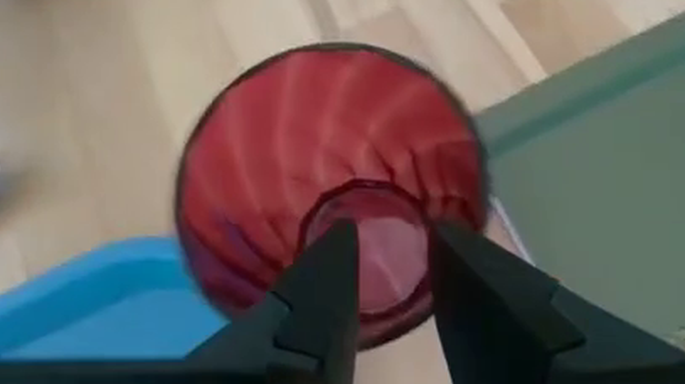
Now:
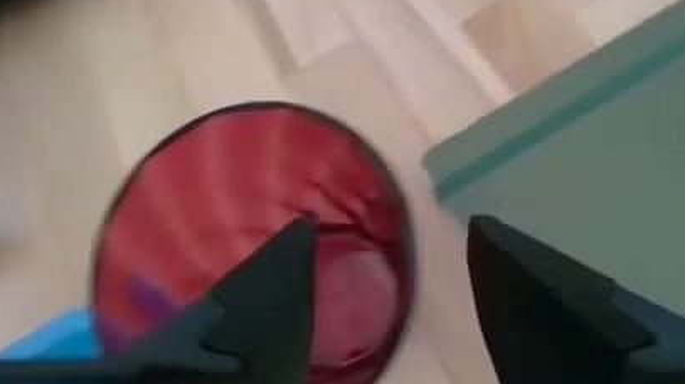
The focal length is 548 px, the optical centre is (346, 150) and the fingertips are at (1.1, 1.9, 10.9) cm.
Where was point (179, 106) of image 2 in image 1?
[221, 61]
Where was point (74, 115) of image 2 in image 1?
[114, 60]
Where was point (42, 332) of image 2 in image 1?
[78, 263]
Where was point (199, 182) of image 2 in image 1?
[272, 120]
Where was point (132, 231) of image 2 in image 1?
[208, 163]
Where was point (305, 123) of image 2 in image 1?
[381, 67]
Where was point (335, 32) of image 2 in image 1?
[378, 1]
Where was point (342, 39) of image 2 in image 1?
[385, 8]
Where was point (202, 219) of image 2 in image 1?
[268, 159]
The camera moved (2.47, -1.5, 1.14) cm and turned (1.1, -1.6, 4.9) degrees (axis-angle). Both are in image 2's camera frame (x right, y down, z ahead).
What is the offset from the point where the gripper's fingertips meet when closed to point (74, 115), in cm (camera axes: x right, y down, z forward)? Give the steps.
Match in image 1: (114, 60)
Lens distortion: small
With the camera's turn undone = (114, 60) rotated by (-1.1, 1.6, -4.9) degrees = (126, 91)
Disparity in x = 126 - 74 = 52 px
Pixels from centre = 126 - 346 = -220 px
Depth = (focal length × move right - pixels from centre × move ahead) / disparity = (548 × 2.47 - (-220) × 1.14) / 52 = (1353.56 - (-250.8)) / 52 = 1604.36 / 52 = 30.9 cm
Right of the camera = (x - centre x) × depth / focal length = (74 - 346) × 30.9 / 548 = -15.3 cm
Down from the camera = (y - centre y) × depth / focal length = (115 - 150) × 30.9 / 548 = -2.0 cm
Offset = (right, down, depth) - fingertips = (-15.3, -2.0, 30.9) - (1.1, 1.9, 10.9) = (-16.4, -3.9, 20.0) cm
Would closing now pinch that exact spot? no
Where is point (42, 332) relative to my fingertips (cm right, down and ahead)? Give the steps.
Match in image 1: (78, 263)
Lens distortion: small
With the camera's turn undone = (78, 263) rotated by (-1.1, 1.6, -4.9) degrees = (106, 294)
Disparity in x = 106 - 42 = 64 px
Pixels from centre = 106 - 346 = -240 px
Depth = (focal length × move right - pixels from centre × move ahead) / disparity = (548 × 2.47 - (-240) × 1.14) / 64 = (1353.56 - (-273.6)) / 64 = 1627.16 / 64 = 25.4 cm
Right of the camera ≈ -14.3 cm
Down from the camera ≈ 8.5 cm
Offset = (right, down, depth) - fingertips = (-14.3, 8.5, 25.4) - (1.1, 1.9, 10.9) = (-15.4, 6.6, 14.5) cm
Would closing now pinch that exact spot? no
